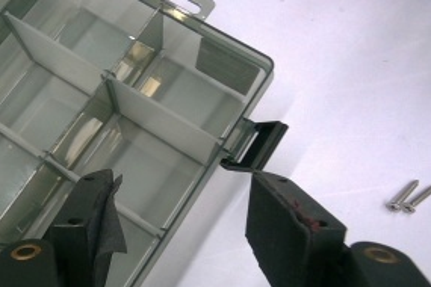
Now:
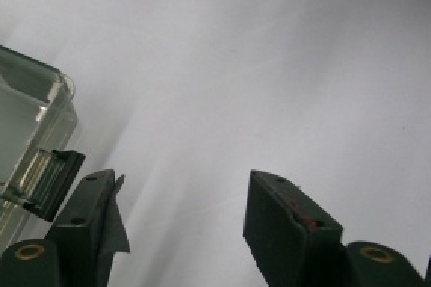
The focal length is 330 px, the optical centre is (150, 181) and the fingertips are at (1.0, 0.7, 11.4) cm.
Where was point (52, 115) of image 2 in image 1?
[255, 93]
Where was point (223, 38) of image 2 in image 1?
[377, 49]
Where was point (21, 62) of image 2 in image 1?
[236, 49]
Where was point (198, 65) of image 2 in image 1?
[353, 70]
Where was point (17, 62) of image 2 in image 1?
[232, 48]
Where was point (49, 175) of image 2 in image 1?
[246, 140]
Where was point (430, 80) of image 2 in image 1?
out of view
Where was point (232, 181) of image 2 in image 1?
[372, 172]
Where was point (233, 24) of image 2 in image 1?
[389, 38]
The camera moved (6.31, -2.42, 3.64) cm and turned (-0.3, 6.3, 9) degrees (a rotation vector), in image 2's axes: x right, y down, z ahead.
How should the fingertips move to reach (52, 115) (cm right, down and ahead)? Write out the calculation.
In image 1: (255, 93)
Lens distortion: small
Without the rotation = (255, 93) rotated by (0.3, -6.3, -9) degrees = (202, 81)
Shift in x = 202 - 52 = 150 px
Pixels from centre = 202 - 150 = 52 px
Depth = (focal length · move right - pixels from centre · move ahead) / shift = (330 · 6.31 - 52 · 3.64) / 150 = (2082.3 - 189.28) / 150 = 1893.02 / 150 = 12.6 cm
Right of the camera = (x - centre x) · depth / focal length = (52 - 150) · 12.6 / 330 = -3.7 cm
Down from the camera = (y - centre y) · depth / focal length = (115 - 181) · 12.6 / 330 = -2.5 cm
From the fingertips = (right, down, depth) - fingertips = (-3.7, -2.5, 12.6) - (1.0, 0.7, 11.4) = (-4.7, -3.2, 1.2) cm
Between the fingers? no
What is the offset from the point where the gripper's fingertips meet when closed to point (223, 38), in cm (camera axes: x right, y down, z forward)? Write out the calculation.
In image 1: (377, 49)
Lens distortion: small
Without the rotation = (377, 49) rotated by (0.3, -6.3, -9) degrees = (306, 26)
Shift in x = 306 - 223 = 83 px
Pixels from centre = 306 - 150 = 156 px
Depth = (focal length · move right - pixels from centre · move ahead) / shift = (330 · 6.31 - 156 · 3.64) / 83 = (2082.3 - 567.84) / 83 = 1514.46 / 83 = 18.2 cm
Right of the camera = (x - centre x) · depth / focal length = (223 - 150) · 18.2 / 330 = 4.0 cm
Down from the camera = (y - centre y) · depth / focal length = (38 - 181) · 18.2 / 330 = -7.9 cm
From the fingertips = (right, down, depth) - fingertips = (4.0, -7.9, 18.2) - (1.0, 0.7, 11.4) = (3.0, -8.6, 6.8) cm
Between the fingers? no
